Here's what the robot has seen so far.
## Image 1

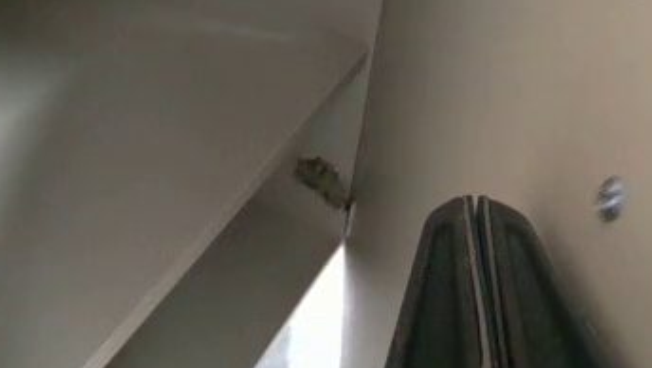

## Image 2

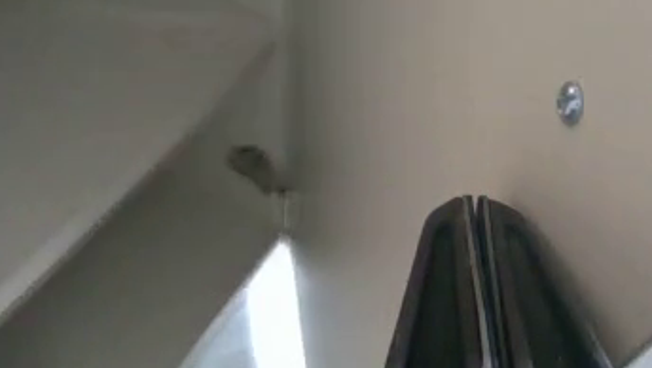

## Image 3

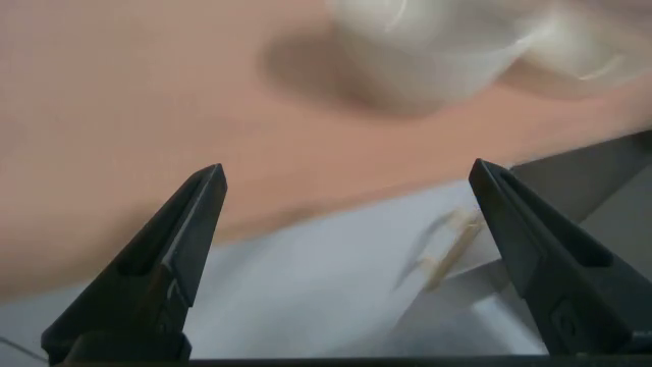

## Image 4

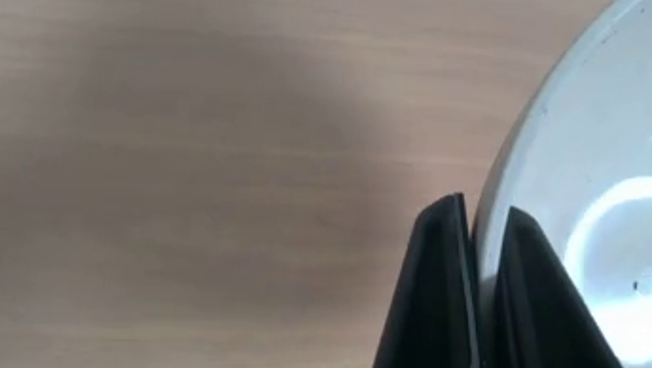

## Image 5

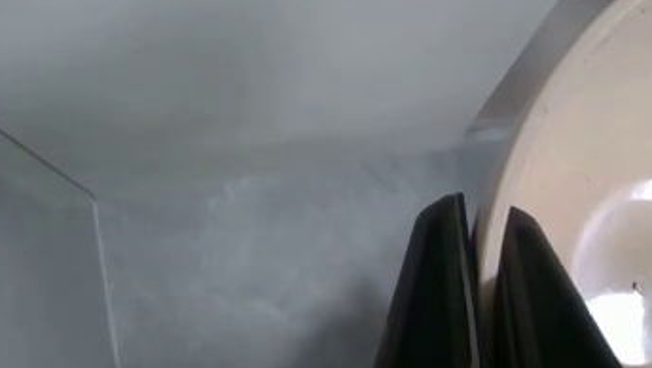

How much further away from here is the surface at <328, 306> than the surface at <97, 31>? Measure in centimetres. Looks like 41.9 cm.
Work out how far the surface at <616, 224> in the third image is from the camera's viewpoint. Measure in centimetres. Roughly 52.2 cm.
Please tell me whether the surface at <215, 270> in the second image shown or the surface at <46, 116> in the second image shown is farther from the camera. That's the surface at <215, 270> in the second image shown.
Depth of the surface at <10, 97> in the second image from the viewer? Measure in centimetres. Depth: 40.3 cm.
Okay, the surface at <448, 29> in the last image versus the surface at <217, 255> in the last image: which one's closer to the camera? The surface at <448, 29> in the last image is closest.
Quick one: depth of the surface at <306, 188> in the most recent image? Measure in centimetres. Roughly 81.1 cm.
